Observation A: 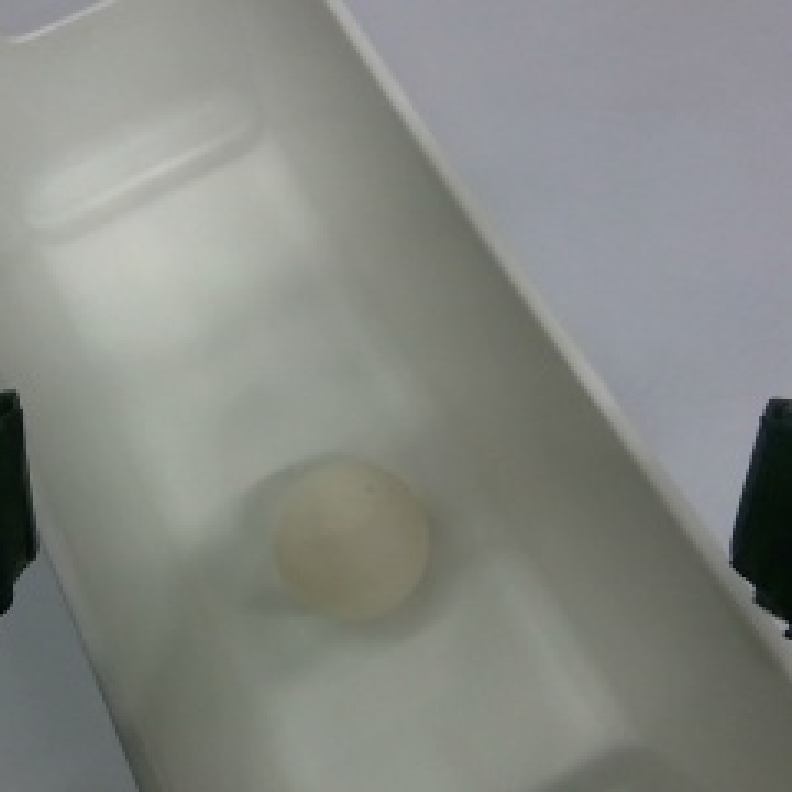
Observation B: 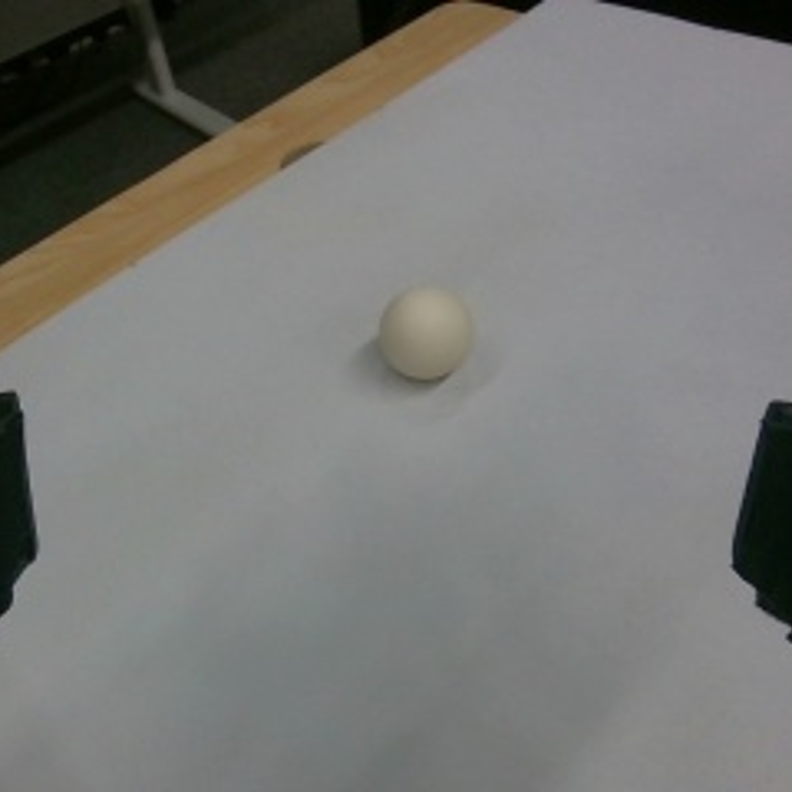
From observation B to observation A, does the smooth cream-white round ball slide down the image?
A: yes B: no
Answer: A
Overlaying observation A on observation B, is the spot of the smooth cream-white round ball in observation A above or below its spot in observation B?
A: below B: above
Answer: A
